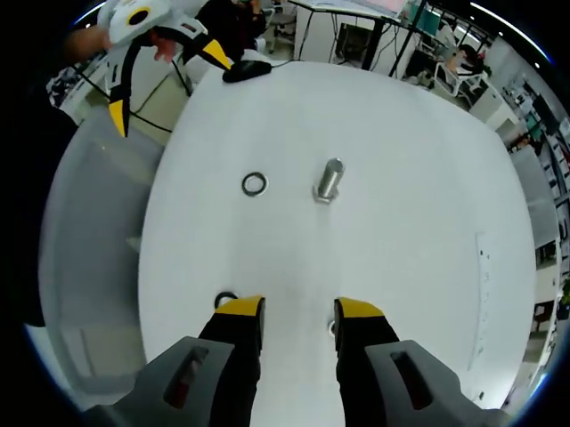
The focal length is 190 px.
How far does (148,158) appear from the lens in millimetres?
237

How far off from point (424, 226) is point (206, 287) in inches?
12.15

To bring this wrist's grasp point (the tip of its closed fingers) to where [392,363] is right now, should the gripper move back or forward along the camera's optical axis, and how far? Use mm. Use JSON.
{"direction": "back", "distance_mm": 81}

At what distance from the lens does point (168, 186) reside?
0.235 metres

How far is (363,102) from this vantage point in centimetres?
30.8

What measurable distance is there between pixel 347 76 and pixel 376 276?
1.405ft

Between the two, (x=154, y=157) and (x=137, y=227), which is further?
(x=154, y=157)

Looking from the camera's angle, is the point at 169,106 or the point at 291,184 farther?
the point at 169,106

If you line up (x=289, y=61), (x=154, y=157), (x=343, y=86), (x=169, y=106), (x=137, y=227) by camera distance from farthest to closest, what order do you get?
(x=169, y=106)
(x=289, y=61)
(x=343, y=86)
(x=154, y=157)
(x=137, y=227)

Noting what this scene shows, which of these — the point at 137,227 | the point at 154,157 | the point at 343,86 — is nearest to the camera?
the point at 137,227

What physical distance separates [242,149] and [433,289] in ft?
1.138

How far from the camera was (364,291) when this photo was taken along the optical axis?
0.665ft

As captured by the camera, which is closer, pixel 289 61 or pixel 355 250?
pixel 355 250

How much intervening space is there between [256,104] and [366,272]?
32.0 cm

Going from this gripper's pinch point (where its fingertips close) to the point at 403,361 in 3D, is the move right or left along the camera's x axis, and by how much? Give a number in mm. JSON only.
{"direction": "right", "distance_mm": 37}

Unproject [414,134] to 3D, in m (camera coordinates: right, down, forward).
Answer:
(0.243, -0.164, 0.292)

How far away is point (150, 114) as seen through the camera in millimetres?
1306

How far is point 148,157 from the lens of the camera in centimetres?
23.7

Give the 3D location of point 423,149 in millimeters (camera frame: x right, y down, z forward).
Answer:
(251, -131, 282)

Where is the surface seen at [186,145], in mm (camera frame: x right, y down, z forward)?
(-173, -118, 258)

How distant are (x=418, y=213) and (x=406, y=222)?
0.102 ft

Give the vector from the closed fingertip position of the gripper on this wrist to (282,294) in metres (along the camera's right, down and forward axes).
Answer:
(-0.015, 0.024, 0.074)

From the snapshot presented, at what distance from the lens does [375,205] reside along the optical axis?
0.238 metres

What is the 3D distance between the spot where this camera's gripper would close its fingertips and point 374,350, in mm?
78

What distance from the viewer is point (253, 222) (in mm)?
224

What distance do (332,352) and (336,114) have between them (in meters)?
0.359

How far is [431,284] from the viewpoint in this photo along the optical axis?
205mm
